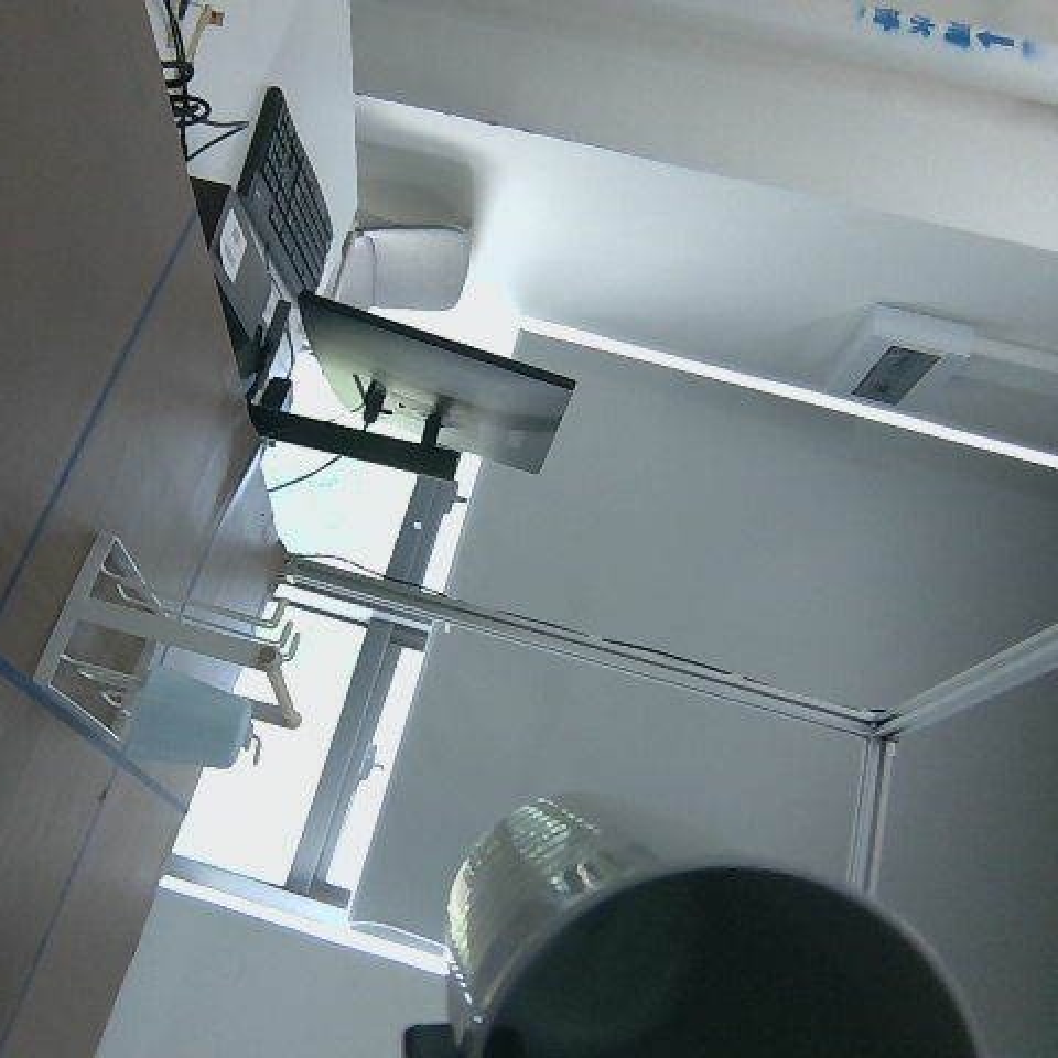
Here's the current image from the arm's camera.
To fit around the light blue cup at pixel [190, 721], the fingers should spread 4 inches.
